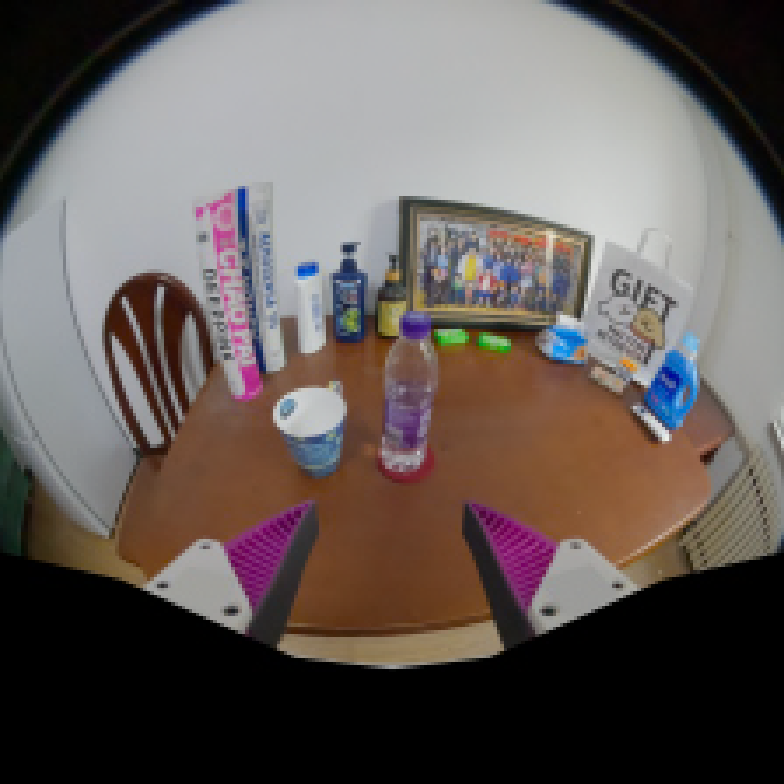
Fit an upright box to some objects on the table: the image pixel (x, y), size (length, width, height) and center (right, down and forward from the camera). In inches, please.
1. blue white mug: [313, 421]; [3.7, 3.6, 4.3]; [-4.4, 2.6, 16.1] in

